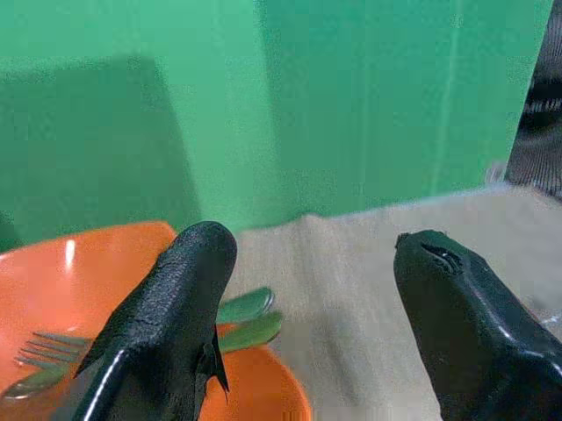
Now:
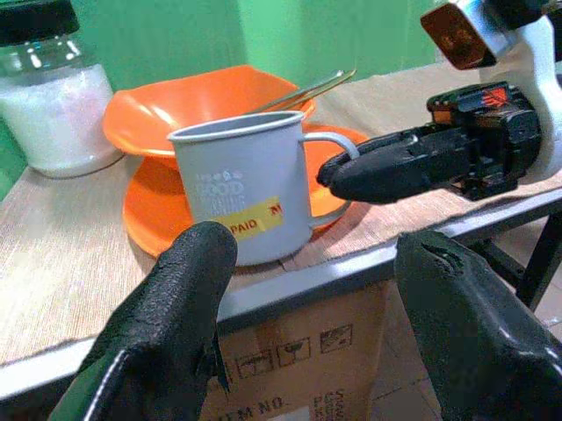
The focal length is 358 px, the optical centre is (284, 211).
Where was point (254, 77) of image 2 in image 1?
hidden
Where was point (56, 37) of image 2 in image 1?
out of view
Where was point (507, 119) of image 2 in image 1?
out of view
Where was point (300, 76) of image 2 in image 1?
[275, 207]
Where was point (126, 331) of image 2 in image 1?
on the gripper
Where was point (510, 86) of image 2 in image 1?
out of view
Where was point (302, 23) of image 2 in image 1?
[277, 141]
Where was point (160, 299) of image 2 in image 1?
on the gripper
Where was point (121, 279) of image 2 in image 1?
out of view
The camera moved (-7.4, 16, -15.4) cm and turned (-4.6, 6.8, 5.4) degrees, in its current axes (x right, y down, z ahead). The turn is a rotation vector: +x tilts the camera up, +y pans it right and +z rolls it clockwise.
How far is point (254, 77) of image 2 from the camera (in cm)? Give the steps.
Match in image 1: hidden, so can't triangulate
Depth ≈ 38.2 cm
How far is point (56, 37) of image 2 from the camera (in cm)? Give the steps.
Match in image 1: out of view, so can't triangulate
Depth ≈ 31.2 cm
